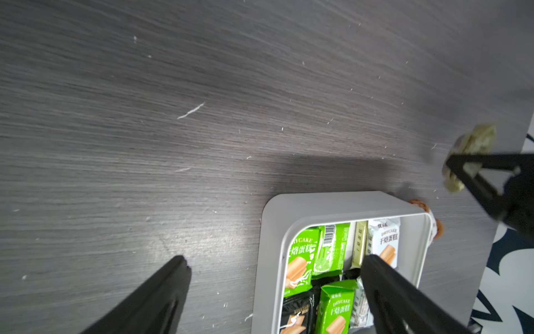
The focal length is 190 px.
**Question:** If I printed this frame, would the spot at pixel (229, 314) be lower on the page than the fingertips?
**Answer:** Yes.

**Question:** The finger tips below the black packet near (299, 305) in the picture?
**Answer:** No.

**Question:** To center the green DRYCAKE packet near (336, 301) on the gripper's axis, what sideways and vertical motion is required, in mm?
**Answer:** The sideways and vertical offset from the gripper's axis to the green DRYCAKE packet near (336, 301) is 76 mm to the right and 136 mm down.

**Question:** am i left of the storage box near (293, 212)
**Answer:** Yes

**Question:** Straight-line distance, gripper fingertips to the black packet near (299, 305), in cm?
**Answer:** From the end effector fingertips to the black packet near (299, 305) it is 12.8 cm.

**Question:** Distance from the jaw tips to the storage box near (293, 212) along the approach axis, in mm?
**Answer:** The axial distance from the jaws to the storage box near (293, 212) is 62 mm.

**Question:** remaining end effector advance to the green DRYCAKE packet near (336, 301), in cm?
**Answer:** The remaining forward travel before the fingers are even with the green DRYCAKE packet near (336, 301) is 5.9 cm.

